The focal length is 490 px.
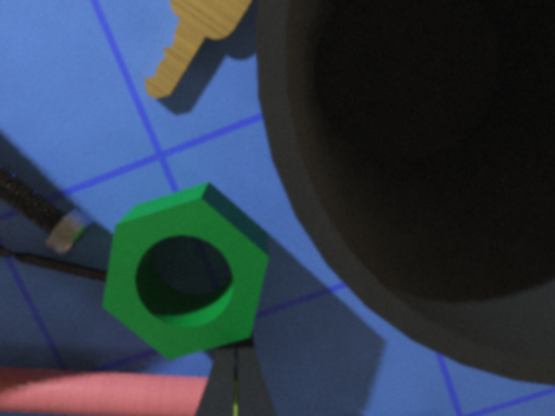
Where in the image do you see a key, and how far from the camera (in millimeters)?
[201, 15], 121 millimeters

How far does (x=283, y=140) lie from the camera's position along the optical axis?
5.1 centimetres

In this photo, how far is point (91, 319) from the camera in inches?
5.71

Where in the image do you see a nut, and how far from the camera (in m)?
(172,307), 0.133 m

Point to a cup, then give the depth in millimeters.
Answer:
(473,115), 130 millimeters

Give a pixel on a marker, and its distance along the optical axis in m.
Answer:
[34,391], 0.138 m

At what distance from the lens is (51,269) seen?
138 mm

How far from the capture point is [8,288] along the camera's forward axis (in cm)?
14.2

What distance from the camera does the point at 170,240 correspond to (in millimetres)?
140
